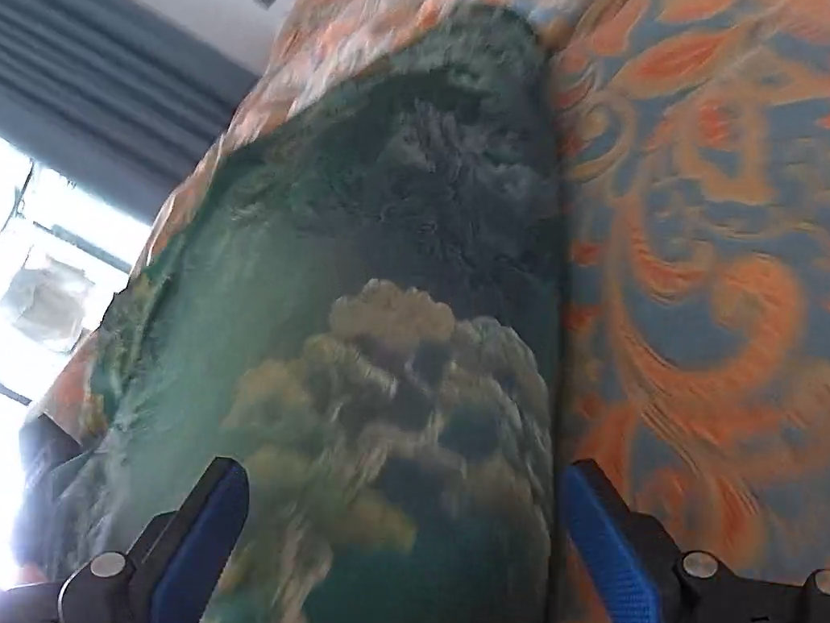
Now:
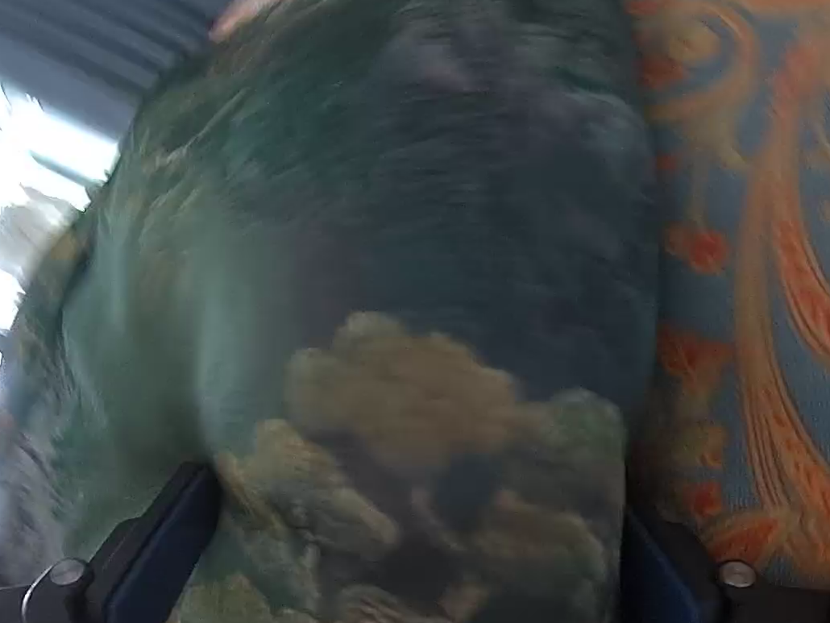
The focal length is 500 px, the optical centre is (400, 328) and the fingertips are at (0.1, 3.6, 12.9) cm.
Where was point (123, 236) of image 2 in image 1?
[212, 256]
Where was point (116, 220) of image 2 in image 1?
[206, 251]
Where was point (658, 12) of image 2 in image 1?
[576, 102]
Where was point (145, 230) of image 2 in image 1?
[232, 251]
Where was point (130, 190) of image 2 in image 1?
[218, 231]
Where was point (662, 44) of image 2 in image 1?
[576, 126]
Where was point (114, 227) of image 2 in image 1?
[204, 256]
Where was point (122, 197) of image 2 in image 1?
[212, 236]
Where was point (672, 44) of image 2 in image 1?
[582, 126]
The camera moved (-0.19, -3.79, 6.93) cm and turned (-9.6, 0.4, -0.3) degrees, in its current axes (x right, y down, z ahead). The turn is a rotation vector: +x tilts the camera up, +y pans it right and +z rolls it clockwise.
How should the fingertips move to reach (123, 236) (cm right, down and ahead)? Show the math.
In image 1: (212, 256)
Lens distortion: too large to triangulate
Depth by eye ≈ 11.8 cm
Right of the camera ≈ -7.4 cm
Down from the camera ≈ -2.5 cm
From the fingertips = (right, down, depth) − fingertips = (-7.4, -2.5, 11.8) − (0.1, 3.6, 12.9) = (-7.5, -6.1, -1.1) cm
If I closed now, would that point be between the fingertips? no
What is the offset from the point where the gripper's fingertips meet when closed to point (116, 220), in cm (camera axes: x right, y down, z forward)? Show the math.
In image 1: (206, 251)
Lens distortion: too large to triangulate
Depth by eye ≈ 12.4 cm
Right of the camera ≈ -8.1 cm
Down from the camera ≈ -3.1 cm
From the fingertips = (right, down, depth) − fingertips = (-8.1, -3.1, 12.4) − (0.1, 3.6, 12.9) = (-8.2, -6.7, -0.5) cm
If I closed now, would that point be between the fingertips? no
